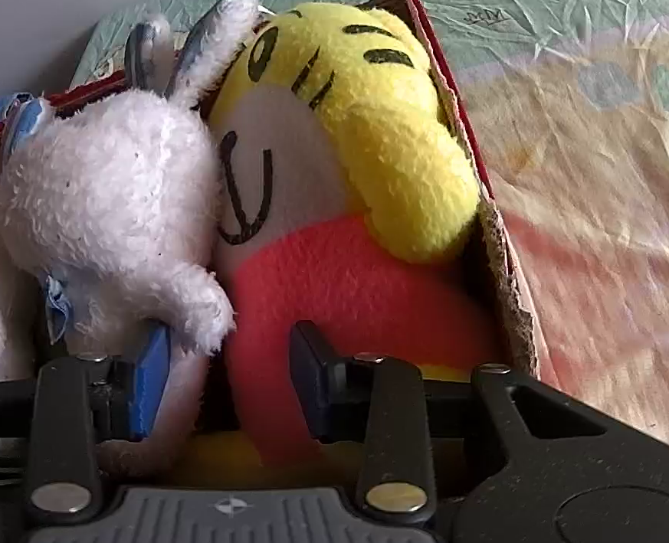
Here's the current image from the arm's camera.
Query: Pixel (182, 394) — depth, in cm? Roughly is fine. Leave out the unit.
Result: 15
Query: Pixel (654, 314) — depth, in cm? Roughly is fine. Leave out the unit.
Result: 23
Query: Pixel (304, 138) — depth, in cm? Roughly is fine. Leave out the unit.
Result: 16
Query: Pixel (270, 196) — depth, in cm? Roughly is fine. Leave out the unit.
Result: 16
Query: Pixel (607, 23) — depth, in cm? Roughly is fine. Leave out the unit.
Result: 34
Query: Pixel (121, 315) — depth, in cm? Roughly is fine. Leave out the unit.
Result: 15
